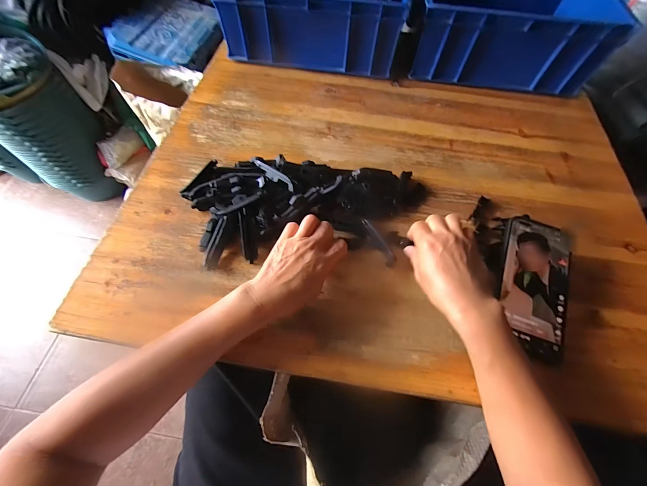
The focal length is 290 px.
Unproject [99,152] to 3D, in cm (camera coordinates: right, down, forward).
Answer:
(-86.4, -34.9, 111.6)

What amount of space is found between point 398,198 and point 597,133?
1.415ft

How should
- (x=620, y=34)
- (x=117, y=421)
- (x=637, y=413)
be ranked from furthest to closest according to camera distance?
1. (x=620, y=34)
2. (x=637, y=413)
3. (x=117, y=421)

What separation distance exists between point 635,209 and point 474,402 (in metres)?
0.41

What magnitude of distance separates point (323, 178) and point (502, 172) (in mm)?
294

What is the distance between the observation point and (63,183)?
1.14 m

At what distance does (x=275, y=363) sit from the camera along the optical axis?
1.024ft

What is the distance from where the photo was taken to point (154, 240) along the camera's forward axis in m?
0.38

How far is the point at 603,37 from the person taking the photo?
0.49 meters

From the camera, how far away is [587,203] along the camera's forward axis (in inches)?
17.22

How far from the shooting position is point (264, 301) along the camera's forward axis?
0.29 metres

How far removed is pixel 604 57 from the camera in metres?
0.51

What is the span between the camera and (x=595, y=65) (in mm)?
520

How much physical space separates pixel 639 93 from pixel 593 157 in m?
0.37

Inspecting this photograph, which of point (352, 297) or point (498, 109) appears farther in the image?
point (498, 109)

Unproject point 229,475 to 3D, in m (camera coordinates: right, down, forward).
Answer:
(-0.117, 0.288, 0.359)

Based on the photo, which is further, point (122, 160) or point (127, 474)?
point (122, 160)

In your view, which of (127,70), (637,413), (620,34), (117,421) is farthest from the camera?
(127,70)

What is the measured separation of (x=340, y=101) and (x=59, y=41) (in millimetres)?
1137

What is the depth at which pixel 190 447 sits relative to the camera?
383mm

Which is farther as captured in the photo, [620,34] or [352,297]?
[620,34]

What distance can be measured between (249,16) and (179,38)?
841 millimetres

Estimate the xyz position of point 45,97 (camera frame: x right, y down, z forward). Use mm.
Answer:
(-915, -480, 954)
